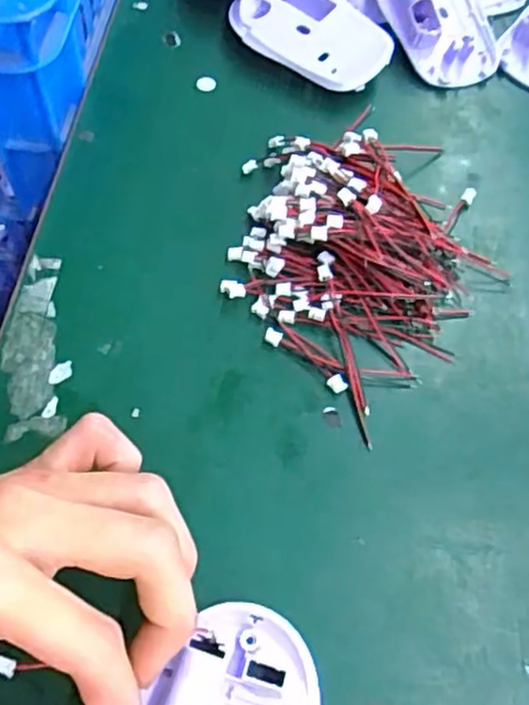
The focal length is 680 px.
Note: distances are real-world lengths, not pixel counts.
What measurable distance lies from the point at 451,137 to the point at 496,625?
24.0 centimetres

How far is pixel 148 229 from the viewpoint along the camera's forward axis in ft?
1.083

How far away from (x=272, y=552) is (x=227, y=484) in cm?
3.1

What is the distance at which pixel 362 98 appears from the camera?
0.358 m

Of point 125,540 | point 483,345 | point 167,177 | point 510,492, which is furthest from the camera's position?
point 167,177

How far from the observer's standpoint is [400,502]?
0.901 ft

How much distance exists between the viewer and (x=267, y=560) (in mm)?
260

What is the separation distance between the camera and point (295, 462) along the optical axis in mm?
281

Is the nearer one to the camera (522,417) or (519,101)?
(522,417)

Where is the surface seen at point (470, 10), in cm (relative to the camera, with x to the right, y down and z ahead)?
(12.1, -20.2, 38.4)

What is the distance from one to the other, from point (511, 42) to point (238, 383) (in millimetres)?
266

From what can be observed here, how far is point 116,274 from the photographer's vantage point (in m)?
0.318

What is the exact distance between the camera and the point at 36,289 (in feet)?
1.019

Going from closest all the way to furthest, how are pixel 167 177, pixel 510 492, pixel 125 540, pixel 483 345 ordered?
pixel 125 540 → pixel 510 492 → pixel 483 345 → pixel 167 177

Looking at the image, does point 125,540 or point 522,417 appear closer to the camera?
point 125,540

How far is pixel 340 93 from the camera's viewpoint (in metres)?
0.360

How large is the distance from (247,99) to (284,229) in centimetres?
10.8

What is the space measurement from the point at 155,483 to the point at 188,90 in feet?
0.754

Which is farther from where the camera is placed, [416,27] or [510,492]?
[416,27]

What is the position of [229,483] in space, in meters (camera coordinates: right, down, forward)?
(-0.014, 0.051, 0.274)

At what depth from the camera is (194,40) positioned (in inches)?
14.99

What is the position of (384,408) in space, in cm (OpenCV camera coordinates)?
(5.2, 2.4, 29.2)

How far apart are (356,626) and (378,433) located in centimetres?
7.5
